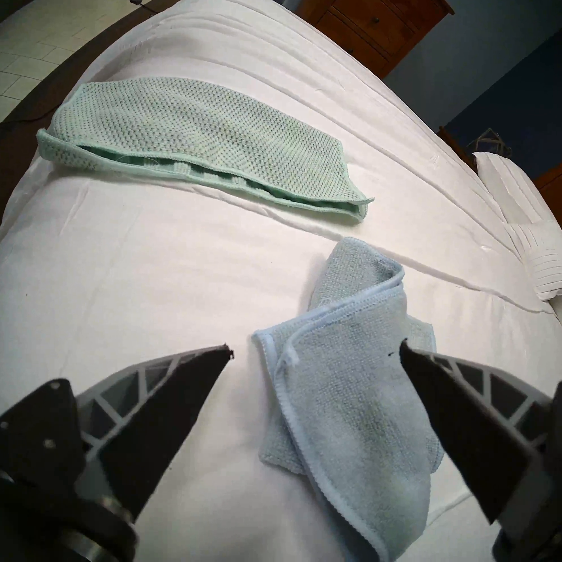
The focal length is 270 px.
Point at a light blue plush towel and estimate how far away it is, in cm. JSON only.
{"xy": [347, 392], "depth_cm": 14.1}
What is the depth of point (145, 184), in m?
0.160
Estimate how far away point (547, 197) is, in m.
1.572
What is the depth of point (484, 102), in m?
2.180
